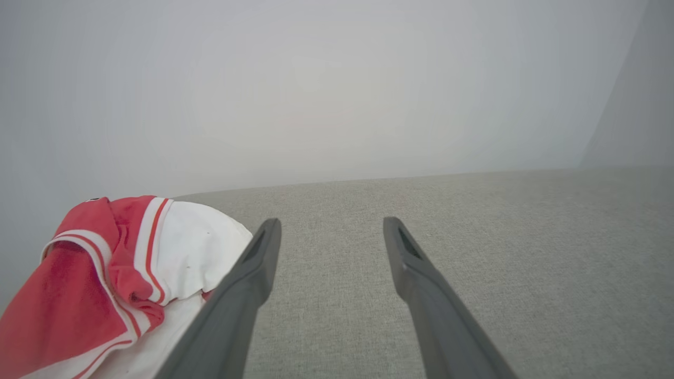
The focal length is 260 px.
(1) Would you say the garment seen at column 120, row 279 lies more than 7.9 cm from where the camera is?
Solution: Yes.
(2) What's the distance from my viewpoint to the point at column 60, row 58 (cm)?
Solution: 47.9 cm.
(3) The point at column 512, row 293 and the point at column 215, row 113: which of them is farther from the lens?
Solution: The point at column 215, row 113.
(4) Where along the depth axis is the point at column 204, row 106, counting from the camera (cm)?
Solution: 54.3 cm.
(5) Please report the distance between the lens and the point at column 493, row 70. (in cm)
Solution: 53.0 cm.
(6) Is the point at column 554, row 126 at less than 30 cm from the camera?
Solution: No.
